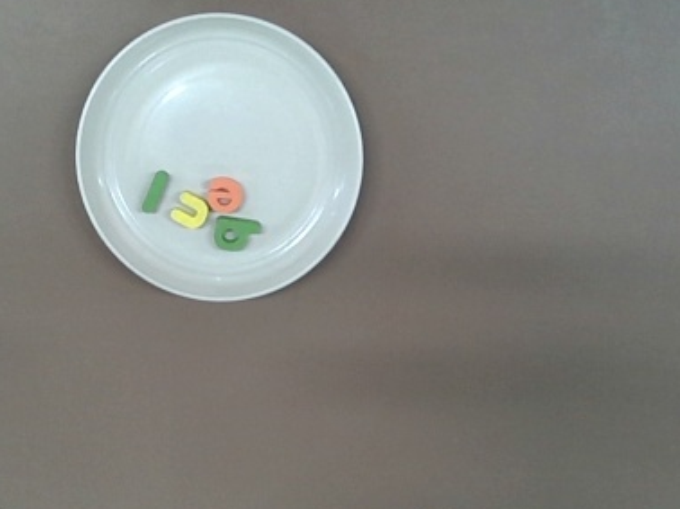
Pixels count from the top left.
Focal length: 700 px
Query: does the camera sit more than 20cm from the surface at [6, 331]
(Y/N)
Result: Y
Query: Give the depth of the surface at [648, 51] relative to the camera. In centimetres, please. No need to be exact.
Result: From the lens, the surface at [648, 51] is about 52cm away.
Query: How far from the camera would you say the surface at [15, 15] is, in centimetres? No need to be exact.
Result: The camera is separated from the surface at [15, 15] by 46cm.
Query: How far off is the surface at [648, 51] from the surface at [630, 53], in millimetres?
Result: The Euclidean distance from the surface at [630, 53] to the surface at [648, 51] measures 13mm.
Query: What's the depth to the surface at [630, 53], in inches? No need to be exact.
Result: The distance between the lens and the surface at [630, 53] is 21in.
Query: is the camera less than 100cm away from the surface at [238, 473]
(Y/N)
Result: Y
